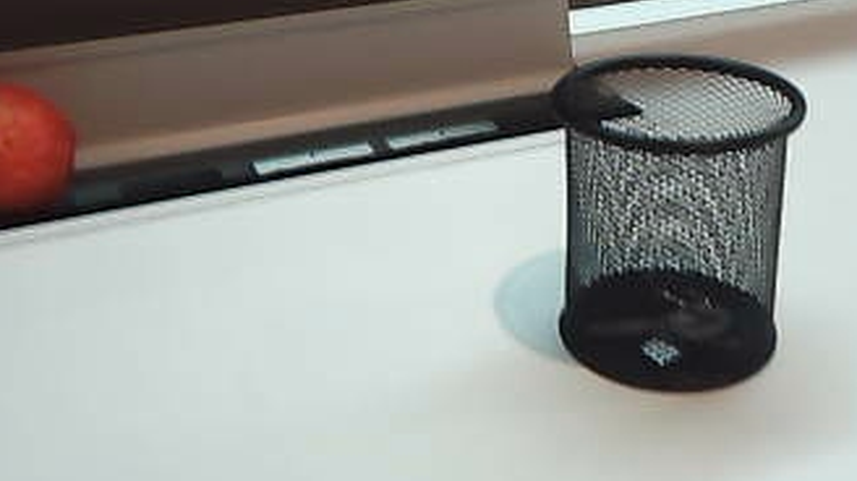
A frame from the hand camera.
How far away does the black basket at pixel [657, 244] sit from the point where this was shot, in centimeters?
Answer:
I'd estimate 41.0cm.
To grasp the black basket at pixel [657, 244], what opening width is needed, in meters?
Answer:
Roughly 0.074m.
